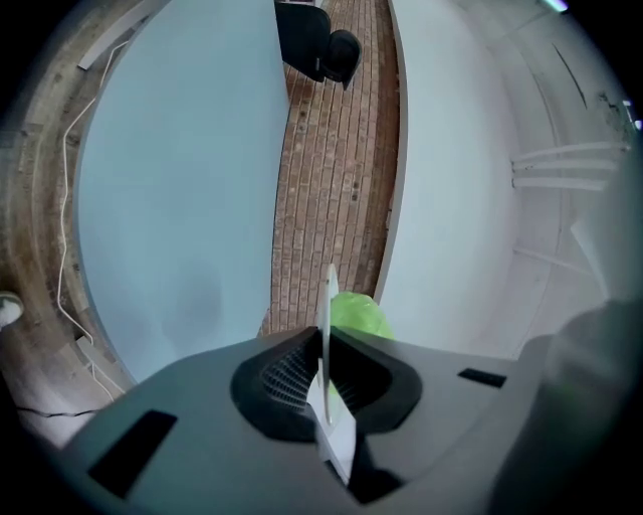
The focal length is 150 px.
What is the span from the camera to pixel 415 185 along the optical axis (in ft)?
2.254

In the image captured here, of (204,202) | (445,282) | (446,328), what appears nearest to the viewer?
(204,202)

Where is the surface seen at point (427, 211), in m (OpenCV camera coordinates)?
(0.590, -0.241, 0.725)

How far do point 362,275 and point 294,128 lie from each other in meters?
0.942

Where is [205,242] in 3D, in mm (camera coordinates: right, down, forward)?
(-222, -23, 248)

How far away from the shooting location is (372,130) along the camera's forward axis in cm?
71.4

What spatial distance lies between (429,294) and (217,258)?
1.128m

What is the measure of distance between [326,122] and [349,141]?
0.561 feet

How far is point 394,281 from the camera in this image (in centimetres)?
80.9

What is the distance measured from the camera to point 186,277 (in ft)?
0.656

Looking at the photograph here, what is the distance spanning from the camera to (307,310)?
941mm

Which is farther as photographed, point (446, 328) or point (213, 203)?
point (446, 328)

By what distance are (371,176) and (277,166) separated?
51.3 centimetres

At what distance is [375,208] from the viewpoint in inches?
32.64

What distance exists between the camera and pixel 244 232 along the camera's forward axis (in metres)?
0.438

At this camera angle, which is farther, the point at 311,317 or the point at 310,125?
the point at 311,317

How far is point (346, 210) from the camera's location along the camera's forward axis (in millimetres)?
818
